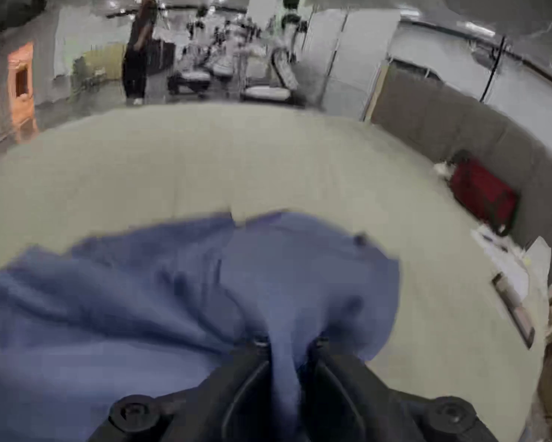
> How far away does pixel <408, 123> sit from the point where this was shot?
About 75.0 centimetres.
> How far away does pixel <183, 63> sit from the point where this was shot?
About 254.0 centimetres.
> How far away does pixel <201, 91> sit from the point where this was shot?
About 272.2 centimetres.
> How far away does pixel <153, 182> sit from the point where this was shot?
About 24.7 centimetres.
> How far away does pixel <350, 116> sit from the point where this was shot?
About 239.3 centimetres.
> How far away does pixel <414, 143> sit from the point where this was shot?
About 74.6 centimetres.
